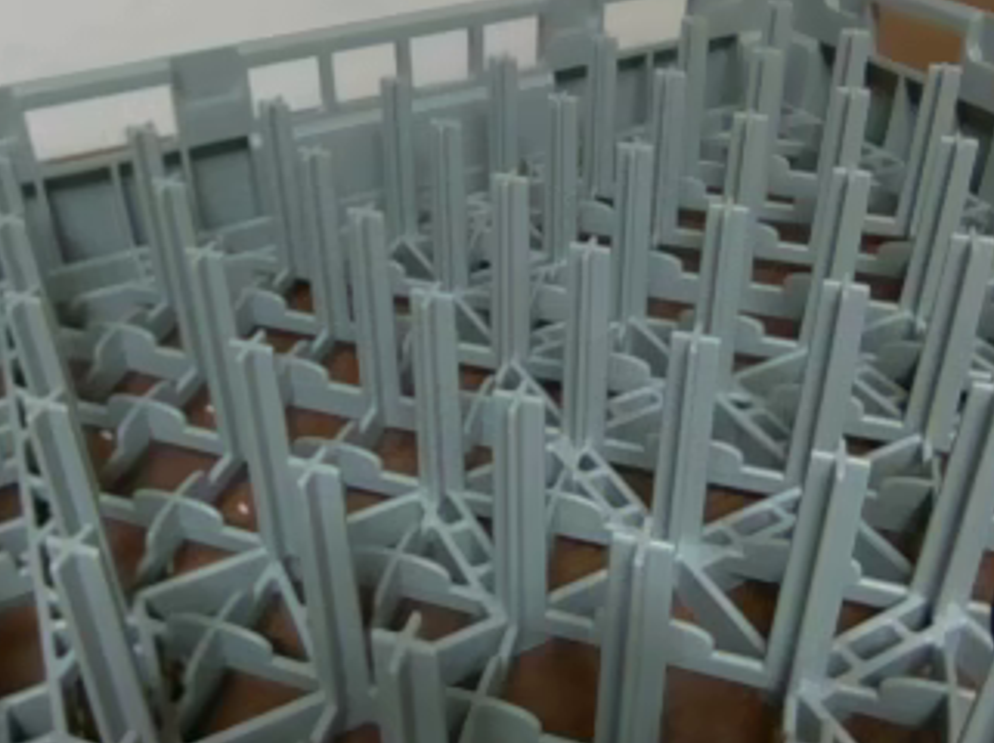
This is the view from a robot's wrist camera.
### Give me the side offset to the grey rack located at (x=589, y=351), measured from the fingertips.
right 0.032 m

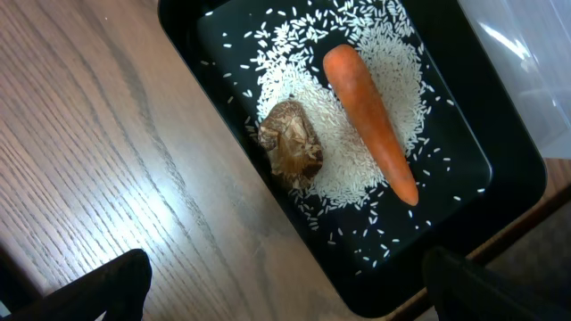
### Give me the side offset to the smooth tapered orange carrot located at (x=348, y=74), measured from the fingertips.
right 0.044 m

